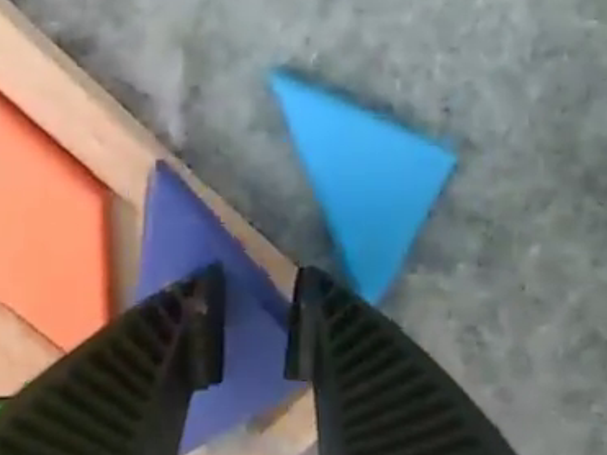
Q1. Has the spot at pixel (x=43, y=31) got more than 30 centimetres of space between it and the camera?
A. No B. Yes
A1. A

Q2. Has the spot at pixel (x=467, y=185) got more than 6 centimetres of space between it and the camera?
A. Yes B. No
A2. A

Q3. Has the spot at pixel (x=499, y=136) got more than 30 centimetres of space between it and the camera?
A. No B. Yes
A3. A

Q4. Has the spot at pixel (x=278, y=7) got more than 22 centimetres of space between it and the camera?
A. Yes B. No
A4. B

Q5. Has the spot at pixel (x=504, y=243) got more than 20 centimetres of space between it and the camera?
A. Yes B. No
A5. B

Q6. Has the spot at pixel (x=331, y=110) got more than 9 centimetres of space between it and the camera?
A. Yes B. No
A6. A

